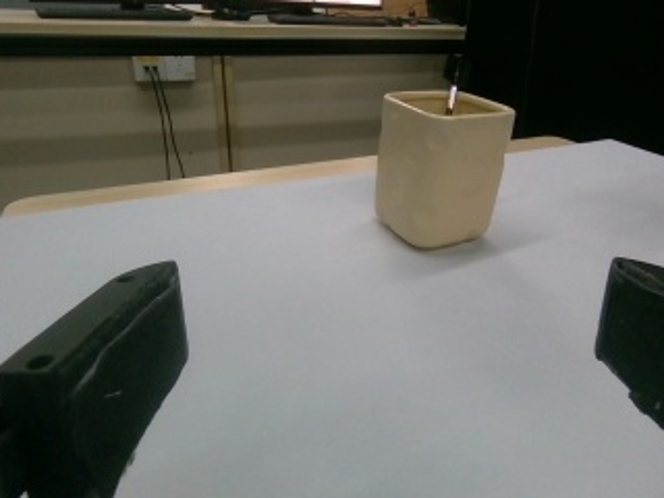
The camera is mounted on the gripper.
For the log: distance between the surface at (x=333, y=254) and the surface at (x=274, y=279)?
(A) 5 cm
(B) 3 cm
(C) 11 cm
A
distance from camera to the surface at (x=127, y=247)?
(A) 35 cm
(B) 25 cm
A
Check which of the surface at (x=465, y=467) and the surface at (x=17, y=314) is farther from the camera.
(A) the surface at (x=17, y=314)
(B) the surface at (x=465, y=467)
A
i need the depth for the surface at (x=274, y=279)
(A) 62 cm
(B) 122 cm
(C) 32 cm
C
